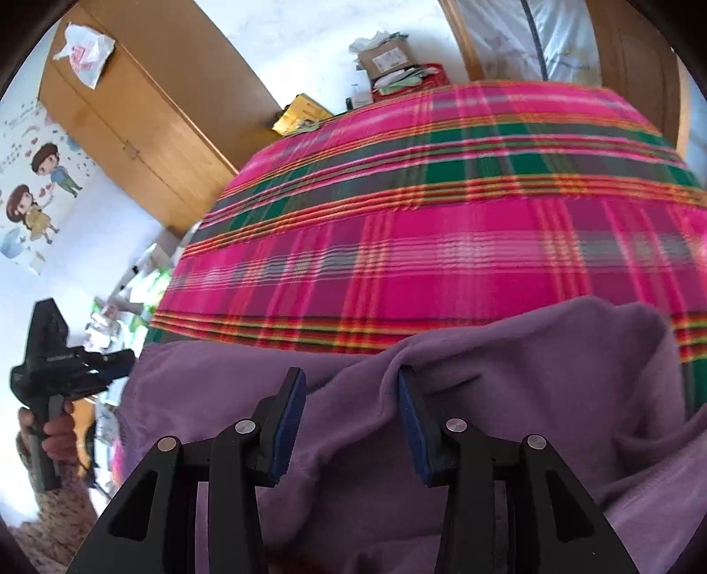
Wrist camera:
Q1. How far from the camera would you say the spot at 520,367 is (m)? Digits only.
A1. 0.103

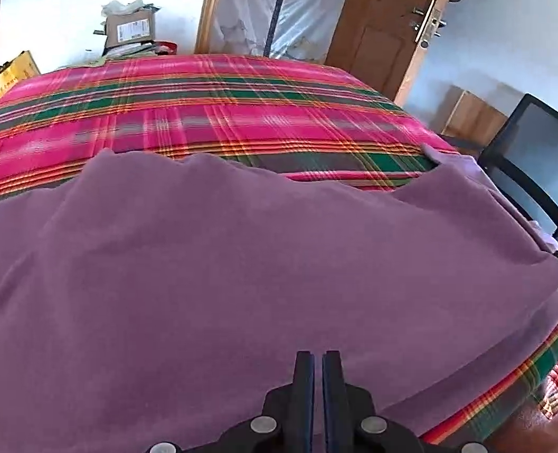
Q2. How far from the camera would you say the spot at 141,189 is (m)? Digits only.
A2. 0.184

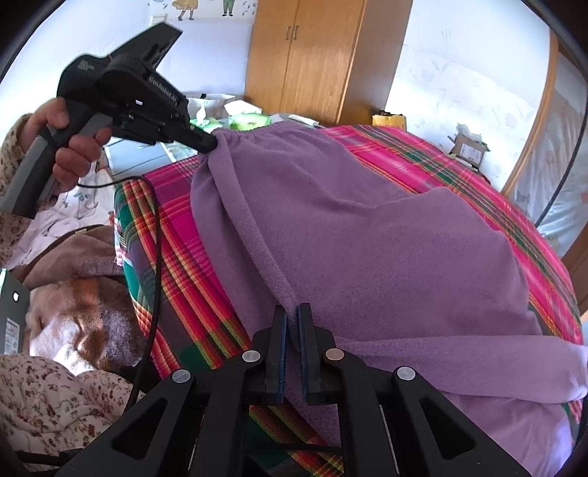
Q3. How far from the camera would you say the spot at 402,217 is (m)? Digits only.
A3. 0.156

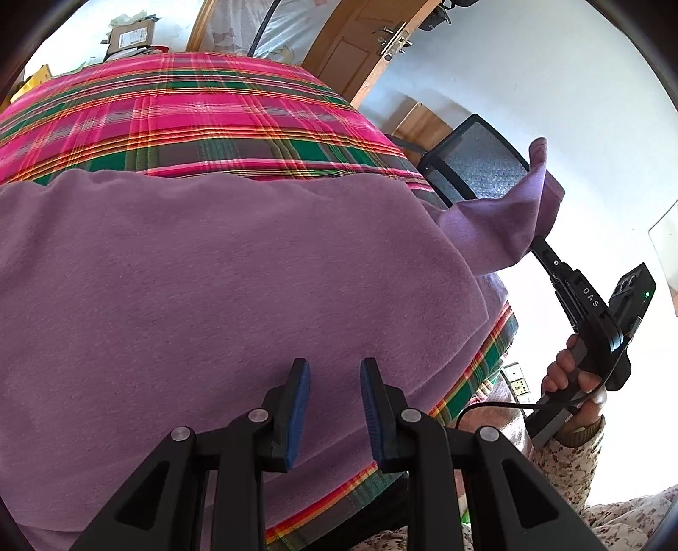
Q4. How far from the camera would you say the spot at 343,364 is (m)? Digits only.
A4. 0.134

